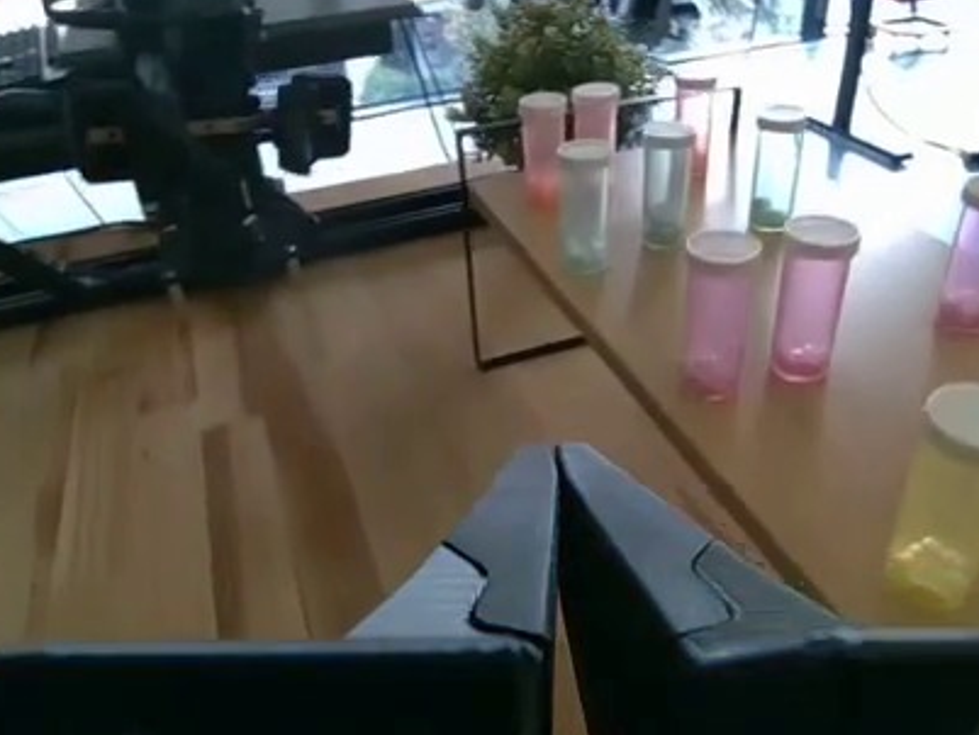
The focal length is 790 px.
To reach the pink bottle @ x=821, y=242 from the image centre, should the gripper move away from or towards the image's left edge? Away from
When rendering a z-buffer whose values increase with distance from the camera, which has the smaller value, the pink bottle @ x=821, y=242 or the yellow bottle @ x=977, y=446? The yellow bottle
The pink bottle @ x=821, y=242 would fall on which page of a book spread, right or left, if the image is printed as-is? Right
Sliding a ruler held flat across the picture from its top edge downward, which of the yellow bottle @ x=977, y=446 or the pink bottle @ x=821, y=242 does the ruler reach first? The pink bottle
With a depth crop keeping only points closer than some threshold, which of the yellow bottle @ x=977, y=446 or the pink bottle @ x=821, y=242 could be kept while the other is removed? The yellow bottle
